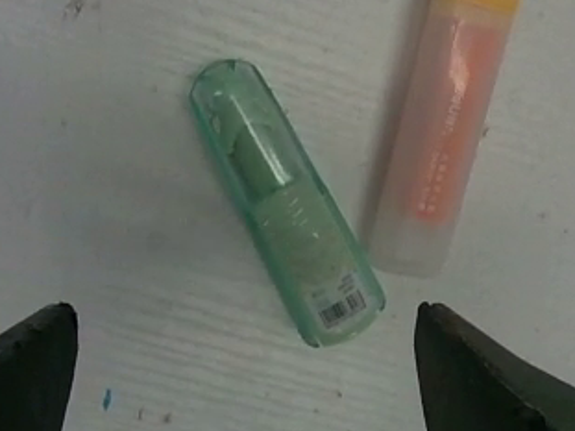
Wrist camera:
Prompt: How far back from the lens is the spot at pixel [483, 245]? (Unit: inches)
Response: roughly 8.8 inches

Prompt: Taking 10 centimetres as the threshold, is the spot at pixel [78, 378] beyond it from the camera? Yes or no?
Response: yes

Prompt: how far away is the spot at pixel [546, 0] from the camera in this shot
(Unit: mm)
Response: roughly 210 millimetres

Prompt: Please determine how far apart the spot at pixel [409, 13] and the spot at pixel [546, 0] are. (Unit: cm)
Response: roughly 4.3 centimetres

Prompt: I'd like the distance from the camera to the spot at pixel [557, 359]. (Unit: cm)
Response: roughly 23.8 centimetres

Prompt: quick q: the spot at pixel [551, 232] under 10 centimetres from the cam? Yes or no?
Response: no

